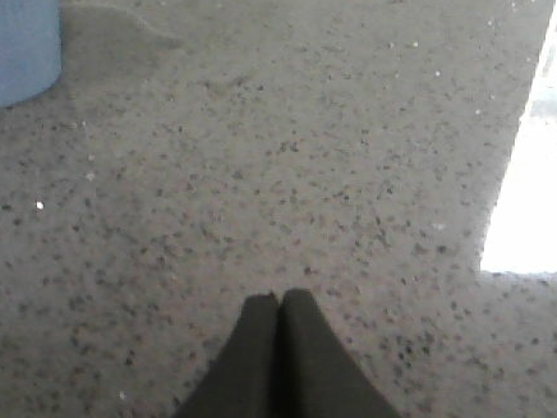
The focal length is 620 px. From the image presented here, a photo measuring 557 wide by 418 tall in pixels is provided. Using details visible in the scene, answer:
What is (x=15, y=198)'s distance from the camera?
207 millimetres

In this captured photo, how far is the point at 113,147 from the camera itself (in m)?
0.231

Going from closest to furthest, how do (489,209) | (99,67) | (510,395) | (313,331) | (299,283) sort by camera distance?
(313,331), (510,395), (299,283), (489,209), (99,67)

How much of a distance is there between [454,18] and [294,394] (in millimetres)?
303

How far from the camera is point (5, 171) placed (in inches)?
8.58

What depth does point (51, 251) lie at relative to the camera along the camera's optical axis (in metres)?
0.189

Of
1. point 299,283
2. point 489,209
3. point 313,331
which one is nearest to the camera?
point 313,331

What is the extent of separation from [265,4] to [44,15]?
0.141 meters

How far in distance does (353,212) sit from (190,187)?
0.056 m

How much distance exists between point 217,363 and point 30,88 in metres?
0.203

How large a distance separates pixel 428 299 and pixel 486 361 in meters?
0.023

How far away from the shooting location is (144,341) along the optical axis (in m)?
0.164

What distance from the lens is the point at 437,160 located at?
23.2 centimetres

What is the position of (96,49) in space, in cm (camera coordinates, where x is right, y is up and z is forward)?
(-8.6, 7.6, 29.4)

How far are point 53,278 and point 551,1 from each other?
325mm

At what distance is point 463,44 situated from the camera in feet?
1.031

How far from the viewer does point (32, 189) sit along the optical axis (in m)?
0.211

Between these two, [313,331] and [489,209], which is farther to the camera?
[489,209]

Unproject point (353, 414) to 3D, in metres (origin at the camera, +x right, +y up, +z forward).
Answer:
(0.009, -0.023, 0.073)

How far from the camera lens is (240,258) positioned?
0.616 feet

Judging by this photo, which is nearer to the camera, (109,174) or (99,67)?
(109,174)

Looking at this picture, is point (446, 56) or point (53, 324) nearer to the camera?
point (53, 324)

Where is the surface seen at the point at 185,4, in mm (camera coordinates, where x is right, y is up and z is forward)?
(-51, 114, 342)
